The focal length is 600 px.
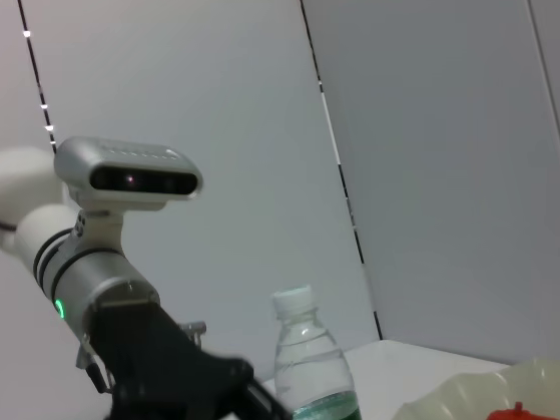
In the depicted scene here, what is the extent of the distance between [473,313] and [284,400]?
1.239 ft

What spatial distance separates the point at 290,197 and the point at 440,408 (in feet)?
1.535

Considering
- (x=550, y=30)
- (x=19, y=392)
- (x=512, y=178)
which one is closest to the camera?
(x=550, y=30)

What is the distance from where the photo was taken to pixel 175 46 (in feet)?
2.903

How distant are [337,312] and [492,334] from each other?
0.883 feet

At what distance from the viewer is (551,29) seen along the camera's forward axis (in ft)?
1.875

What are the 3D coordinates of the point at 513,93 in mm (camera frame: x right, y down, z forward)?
(240, -120, 627)

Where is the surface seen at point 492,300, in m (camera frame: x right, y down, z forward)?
(0.251, 0.106, 0.723)

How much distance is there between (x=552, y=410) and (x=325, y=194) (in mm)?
507

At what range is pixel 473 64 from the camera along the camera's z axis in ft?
2.184

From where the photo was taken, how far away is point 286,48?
94.2 centimetres

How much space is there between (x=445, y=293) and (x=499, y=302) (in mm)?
93

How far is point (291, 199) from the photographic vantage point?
36.67 inches

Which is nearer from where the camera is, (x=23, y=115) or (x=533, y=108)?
(x=533, y=108)

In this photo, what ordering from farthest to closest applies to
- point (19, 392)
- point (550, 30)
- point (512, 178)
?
point (19, 392)
point (512, 178)
point (550, 30)

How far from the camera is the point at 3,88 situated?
0.807 m

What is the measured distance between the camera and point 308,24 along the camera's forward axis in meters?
0.952

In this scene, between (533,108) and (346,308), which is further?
(346,308)

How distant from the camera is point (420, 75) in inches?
29.42

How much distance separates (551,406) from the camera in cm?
50.9

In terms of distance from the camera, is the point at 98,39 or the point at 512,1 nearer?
the point at 512,1

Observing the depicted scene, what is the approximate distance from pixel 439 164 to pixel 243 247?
314 mm

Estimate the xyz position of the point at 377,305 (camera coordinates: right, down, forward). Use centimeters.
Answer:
(15.3, 15.0, 95.8)
